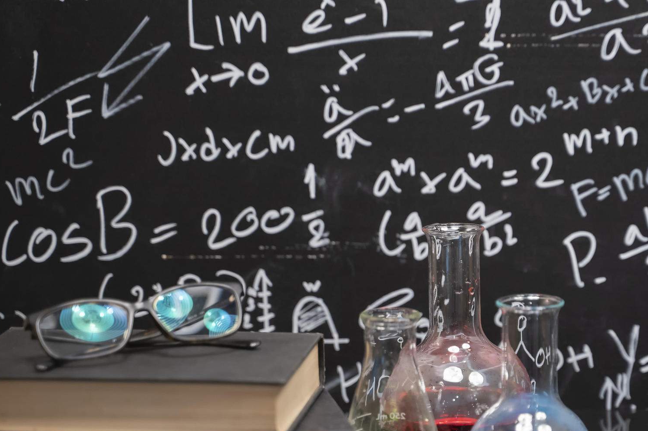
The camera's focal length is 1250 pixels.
Input: between the eyeglass lens at (84, 328) and pixel (156, 134) which is further from camera
Output: Pixel (156, 134).
Input: checking depth order, the eyeglasses at (121, 316) or pixel (37, 233) nearer the camera?
Output: The closer one is the eyeglasses at (121, 316).
Input: Report the depth value at the eyeglass frame at (131, 319).
Output: Looks like 80 cm.
Input: Find the real distance, not the image one, between the eyeglass lens at (84, 328) and the eyeglass frame at (131, 319).
Output: Estimated: 4 cm.
Input: Could you estimate how far pixel (68, 115) is from the camera?
Output: Approximately 111 cm.
Input: Camera distance of pixel (241, 234)?
Output: The camera is 114 cm from pixel (241, 234).
Input: Roughly how far is pixel (241, 234) from the eyeglasses at (121, 316) in the actual scene?
Output: About 31 cm apart.
